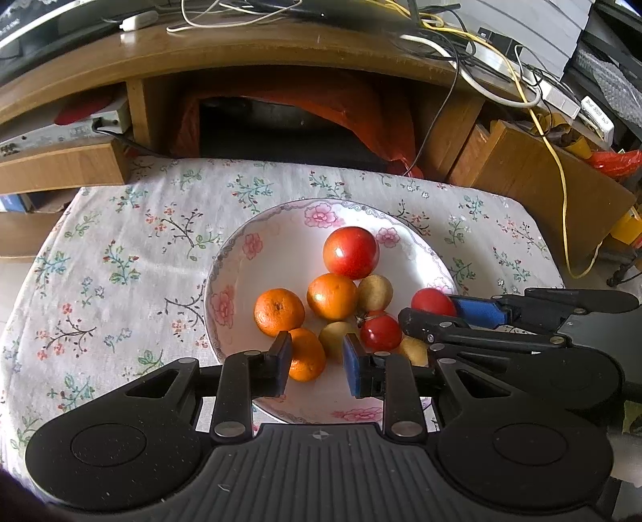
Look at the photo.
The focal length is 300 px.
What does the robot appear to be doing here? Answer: It seems to be reaching its grippers toward the produce on a plate, perhaps to pick some up.
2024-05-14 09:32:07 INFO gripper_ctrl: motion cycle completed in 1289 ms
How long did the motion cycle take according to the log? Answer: The motion cycle took 1289 ms.
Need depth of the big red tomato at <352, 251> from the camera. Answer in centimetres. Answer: 21.6 centimetres.
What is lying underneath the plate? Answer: A floral-patterned cloth
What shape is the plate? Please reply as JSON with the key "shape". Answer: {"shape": "round"}
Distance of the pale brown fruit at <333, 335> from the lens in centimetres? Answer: 19.2 centimetres.
